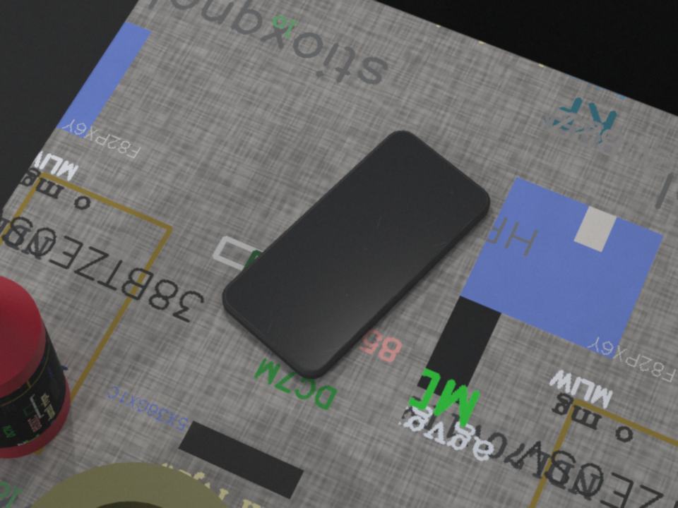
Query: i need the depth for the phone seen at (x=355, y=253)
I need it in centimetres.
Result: The camera is 76.4 cm from the phone seen at (x=355, y=253).
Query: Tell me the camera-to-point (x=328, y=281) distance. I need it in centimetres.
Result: I'd estimate 75.6 cm.
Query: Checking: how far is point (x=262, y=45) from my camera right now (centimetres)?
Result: 83.2 cm, roughly.
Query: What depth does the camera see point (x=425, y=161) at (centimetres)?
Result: I'd estimate 78.9 cm.
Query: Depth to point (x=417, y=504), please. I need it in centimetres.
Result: I'd say 71.2 cm.
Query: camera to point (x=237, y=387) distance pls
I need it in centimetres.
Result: Somewhere near 73.9 cm.
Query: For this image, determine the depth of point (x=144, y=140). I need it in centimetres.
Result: The camera is 80.3 cm from point (x=144, y=140).
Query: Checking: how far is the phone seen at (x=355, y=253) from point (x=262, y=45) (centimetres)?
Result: Just about 14.4 cm.
